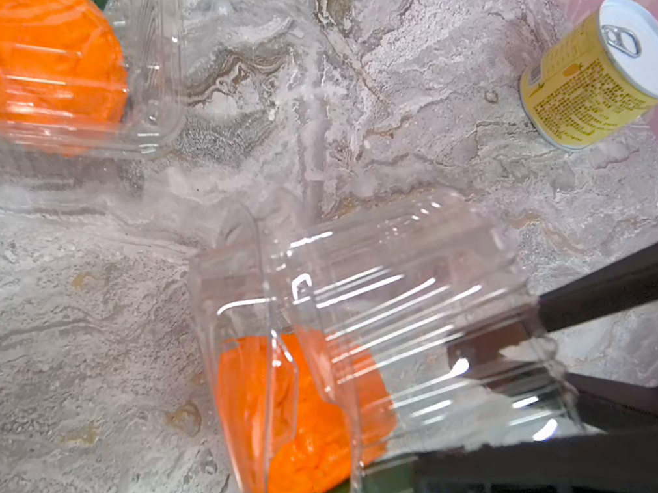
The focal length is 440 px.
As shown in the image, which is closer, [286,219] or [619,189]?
[286,219]

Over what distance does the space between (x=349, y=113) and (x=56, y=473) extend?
241mm

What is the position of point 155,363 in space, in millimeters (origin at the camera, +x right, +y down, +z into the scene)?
(-79, 50, 186)

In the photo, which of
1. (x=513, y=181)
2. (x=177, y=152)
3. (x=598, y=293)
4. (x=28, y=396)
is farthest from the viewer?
(x=513, y=181)

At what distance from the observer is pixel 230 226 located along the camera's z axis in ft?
0.736

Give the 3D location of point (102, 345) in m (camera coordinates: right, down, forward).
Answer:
(-0.100, 0.041, 0.178)

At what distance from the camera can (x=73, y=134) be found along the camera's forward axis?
16.5cm

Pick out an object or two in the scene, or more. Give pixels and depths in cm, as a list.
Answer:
- yellow can (602, 73): 32.4 cm

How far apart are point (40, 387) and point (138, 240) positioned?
0.243ft

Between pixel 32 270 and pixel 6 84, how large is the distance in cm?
7.2

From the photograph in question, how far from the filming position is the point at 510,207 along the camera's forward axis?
1.070ft

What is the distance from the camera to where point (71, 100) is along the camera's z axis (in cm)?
15.7

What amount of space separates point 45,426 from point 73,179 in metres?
0.105

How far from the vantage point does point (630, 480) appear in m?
0.078

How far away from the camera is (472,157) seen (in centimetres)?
32.6

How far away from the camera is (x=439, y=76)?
0.338 metres

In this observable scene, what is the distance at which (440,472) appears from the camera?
0.099 m

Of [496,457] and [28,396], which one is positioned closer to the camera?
[496,457]
